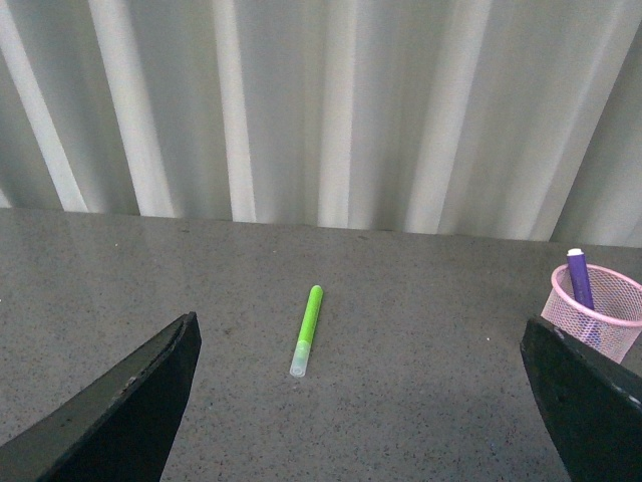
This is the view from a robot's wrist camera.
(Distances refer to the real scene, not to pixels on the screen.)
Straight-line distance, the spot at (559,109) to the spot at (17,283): 76 cm.
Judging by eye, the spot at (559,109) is 55 cm from the camera.
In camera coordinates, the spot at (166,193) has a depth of 64 cm.
